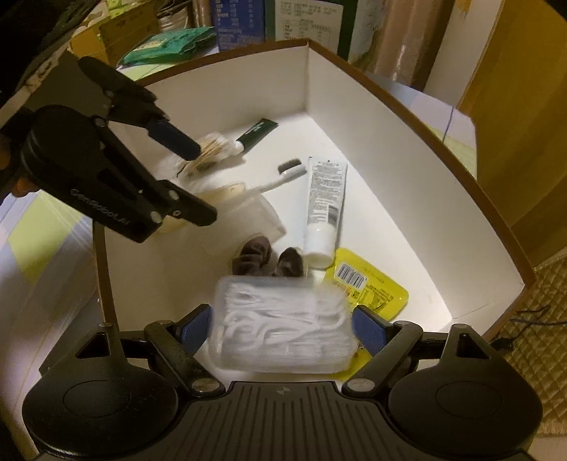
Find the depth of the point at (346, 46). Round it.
Roughly 26cm from the viewpoint.
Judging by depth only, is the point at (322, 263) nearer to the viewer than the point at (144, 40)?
yes
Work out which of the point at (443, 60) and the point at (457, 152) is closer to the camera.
The point at (457, 152) is closer to the camera.
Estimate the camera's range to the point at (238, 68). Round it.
Roughly 25cm from the viewpoint.
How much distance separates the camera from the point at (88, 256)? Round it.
Somewhere near 25cm.
